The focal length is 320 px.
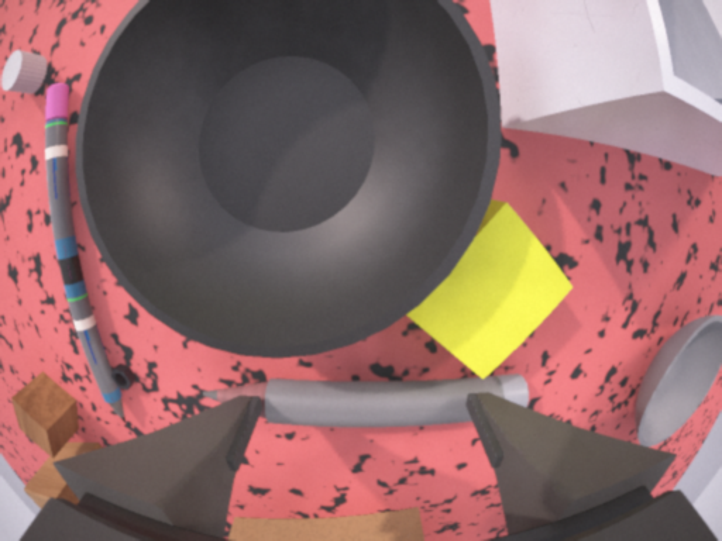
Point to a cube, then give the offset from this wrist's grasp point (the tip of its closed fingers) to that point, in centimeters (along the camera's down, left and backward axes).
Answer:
[45,413], offset (3.0, 15.6, -0.1)

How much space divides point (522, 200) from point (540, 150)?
18mm

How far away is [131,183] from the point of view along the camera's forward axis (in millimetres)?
69

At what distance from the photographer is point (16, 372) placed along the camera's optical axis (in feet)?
0.364

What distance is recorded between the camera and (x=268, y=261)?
0.283 ft

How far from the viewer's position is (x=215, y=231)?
0.278 feet

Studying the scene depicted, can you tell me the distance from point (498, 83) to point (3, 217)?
21.8cm

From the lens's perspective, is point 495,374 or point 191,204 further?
point 495,374

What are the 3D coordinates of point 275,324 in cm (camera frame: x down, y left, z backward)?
(1.3, 2.0, -7.4)

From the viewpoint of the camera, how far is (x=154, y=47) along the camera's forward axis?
57 millimetres

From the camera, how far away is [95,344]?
96 millimetres

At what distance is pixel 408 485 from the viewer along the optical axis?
0.127 meters

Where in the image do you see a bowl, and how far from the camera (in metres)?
(286, 164), 0.084 metres

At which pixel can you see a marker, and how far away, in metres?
(372, 400), 0.095 metres

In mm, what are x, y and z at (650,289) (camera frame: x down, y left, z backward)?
(8, -128, -102)

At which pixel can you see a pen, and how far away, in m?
(71, 245), 0.086 m

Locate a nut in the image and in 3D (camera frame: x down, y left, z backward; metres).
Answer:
(120, 379), at (0.047, 0.102, -0.106)

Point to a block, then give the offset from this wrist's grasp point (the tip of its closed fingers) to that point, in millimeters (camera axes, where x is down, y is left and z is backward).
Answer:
(494,293), offset (-35, -34, 13)

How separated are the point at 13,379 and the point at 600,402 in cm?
34.3

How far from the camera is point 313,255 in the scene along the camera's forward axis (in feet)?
0.283

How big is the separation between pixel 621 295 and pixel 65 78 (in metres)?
0.240
